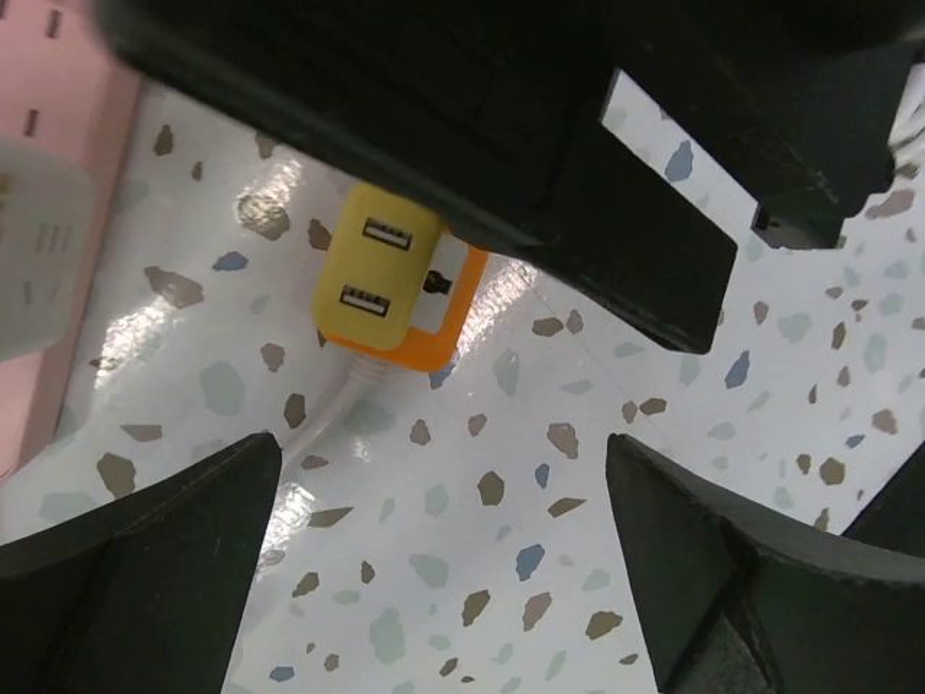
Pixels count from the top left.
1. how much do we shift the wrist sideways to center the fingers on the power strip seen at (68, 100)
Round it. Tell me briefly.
Approximately 11 centimeters to the left.
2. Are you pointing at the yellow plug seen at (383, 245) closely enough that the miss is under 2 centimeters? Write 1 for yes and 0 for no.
0
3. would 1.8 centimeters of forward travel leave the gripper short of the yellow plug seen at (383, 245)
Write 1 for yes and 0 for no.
1
